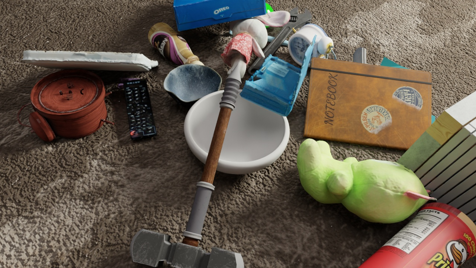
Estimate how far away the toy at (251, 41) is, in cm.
75.4
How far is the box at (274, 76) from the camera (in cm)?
63.2
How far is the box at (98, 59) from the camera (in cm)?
66.0
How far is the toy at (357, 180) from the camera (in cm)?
52.0
